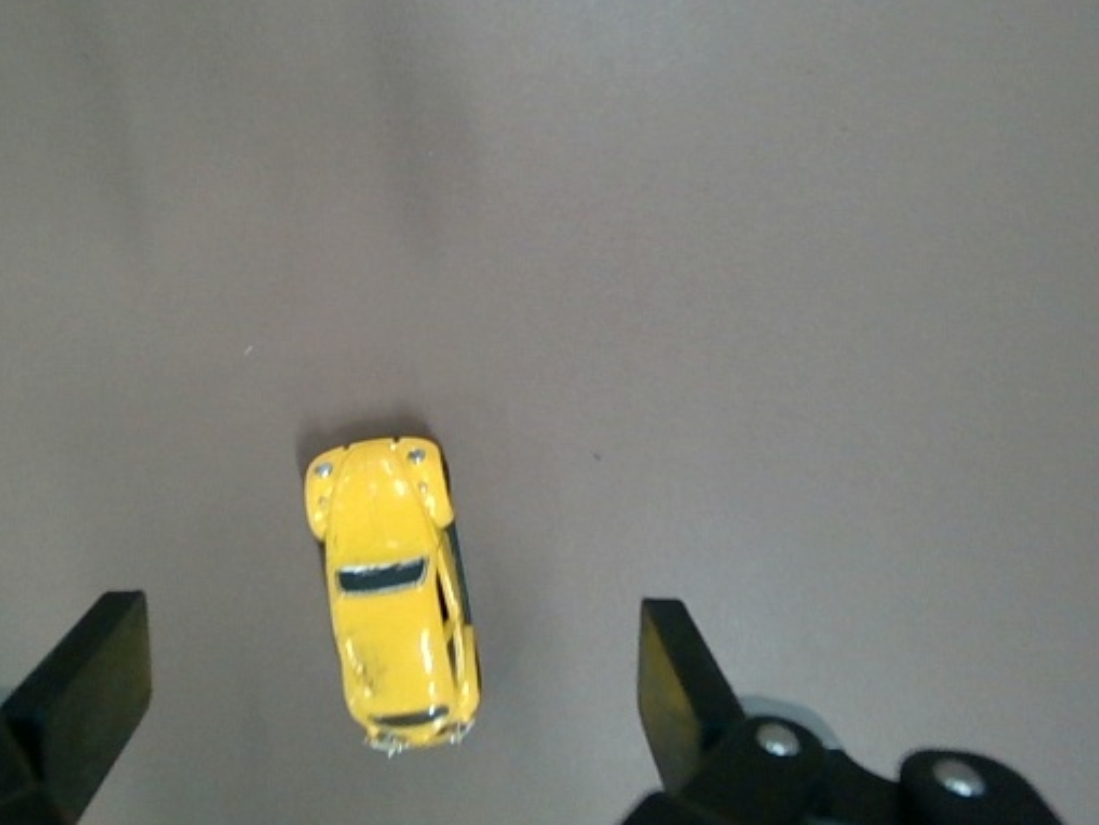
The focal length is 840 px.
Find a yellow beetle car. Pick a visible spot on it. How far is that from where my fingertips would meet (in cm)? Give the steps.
Where the fingertips would meet: pixel (401, 614), depth ≈ 16.4 cm
Yellow beetle car: pixel (381, 517), depth ≈ 26.4 cm
Forward = object depth - fingertip depth = 26.4 - 16.4 = 10.0 cm
Right of the fingertips ≈ -1.3 cm
Down from the fingertips ≈ 0.6 cm
Straight-line distance = √(forward² + right² + down²) = √(10.0² + (-1.3)² + 0.6²) = 10.1 cm
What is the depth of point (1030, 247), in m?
0.278
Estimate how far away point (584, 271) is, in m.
0.282
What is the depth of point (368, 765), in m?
0.307
